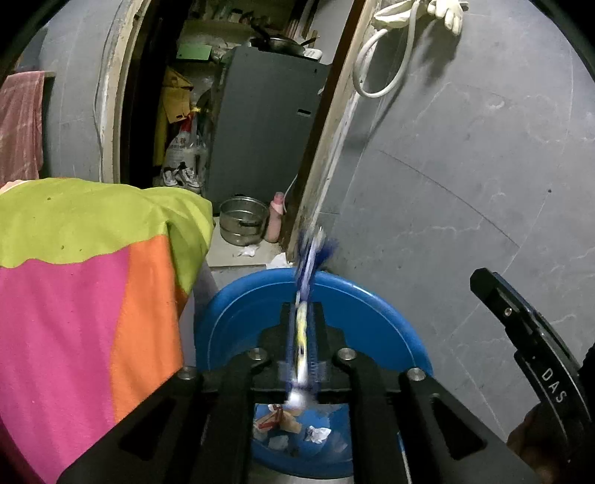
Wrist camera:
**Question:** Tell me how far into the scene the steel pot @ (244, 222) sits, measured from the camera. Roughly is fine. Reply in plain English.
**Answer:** Measured from the camera, the steel pot @ (244, 222) is 92 cm away.

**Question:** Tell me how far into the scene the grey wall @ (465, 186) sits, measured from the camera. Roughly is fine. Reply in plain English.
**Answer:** Measured from the camera, the grey wall @ (465, 186) is 42 cm away.

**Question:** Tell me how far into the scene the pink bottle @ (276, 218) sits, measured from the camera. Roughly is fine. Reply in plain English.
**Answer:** Measured from the camera, the pink bottle @ (276, 218) is 100 cm away.

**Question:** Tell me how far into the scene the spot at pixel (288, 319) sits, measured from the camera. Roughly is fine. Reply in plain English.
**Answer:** Measured from the camera, the spot at pixel (288, 319) is 10 cm away.

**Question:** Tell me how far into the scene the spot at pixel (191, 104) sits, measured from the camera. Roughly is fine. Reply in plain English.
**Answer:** Measured from the camera, the spot at pixel (191, 104) is 119 cm away.

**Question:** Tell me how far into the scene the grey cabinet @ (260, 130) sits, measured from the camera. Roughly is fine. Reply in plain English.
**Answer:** Measured from the camera, the grey cabinet @ (260, 130) is 92 cm away.

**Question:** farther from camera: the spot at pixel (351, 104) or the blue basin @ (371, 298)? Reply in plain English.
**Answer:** Looking at the spot at pixel (351, 104) and the blue basin @ (371, 298), the one further back is the spot at pixel (351, 104).

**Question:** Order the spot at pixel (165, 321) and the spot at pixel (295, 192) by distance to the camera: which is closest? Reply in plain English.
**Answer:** In the comparison between the spot at pixel (165, 321) and the spot at pixel (295, 192), the closer to the camera is the spot at pixel (165, 321).

